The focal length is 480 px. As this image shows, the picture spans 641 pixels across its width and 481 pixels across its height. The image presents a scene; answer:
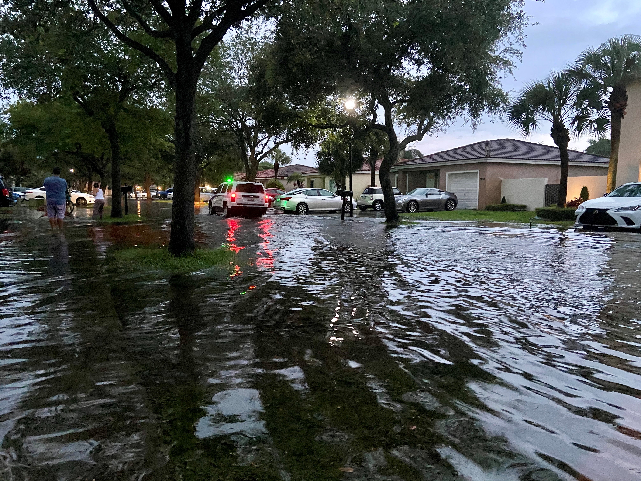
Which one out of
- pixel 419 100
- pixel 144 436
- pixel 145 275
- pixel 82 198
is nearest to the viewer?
pixel 144 436

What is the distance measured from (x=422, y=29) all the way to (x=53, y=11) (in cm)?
1098

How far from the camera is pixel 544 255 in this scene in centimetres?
1041

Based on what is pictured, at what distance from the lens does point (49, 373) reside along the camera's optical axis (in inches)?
144

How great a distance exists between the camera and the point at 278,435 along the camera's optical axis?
8.95ft

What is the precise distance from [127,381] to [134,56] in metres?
16.9

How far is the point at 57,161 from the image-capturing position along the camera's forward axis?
48719 millimetres

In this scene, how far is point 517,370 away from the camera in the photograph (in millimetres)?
3725

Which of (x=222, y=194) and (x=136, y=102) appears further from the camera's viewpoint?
(x=222, y=194)

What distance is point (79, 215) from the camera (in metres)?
25.7

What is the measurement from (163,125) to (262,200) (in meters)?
6.27

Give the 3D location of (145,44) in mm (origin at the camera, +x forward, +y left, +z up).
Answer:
(17922, 6521, 7296)

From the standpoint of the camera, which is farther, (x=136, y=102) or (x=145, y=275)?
(x=136, y=102)

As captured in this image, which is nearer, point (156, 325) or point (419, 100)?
point (156, 325)

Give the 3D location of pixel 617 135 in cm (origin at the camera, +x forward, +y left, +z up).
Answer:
(2170, -1339, 475)

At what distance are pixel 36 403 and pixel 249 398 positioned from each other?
1.38 meters

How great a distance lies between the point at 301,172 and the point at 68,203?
1526 inches

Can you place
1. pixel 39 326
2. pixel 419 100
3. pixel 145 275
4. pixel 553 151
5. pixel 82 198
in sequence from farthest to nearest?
pixel 82 198, pixel 553 151, pixel 419 100, pixel 145 275, pixel 39 326

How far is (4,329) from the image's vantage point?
15.7 feet

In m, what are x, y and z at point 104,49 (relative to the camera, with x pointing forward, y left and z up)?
(17.78, 7.98, 7.04)

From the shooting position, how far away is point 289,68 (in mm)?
18812

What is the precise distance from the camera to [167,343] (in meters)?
4.35

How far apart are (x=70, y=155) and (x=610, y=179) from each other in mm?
44613
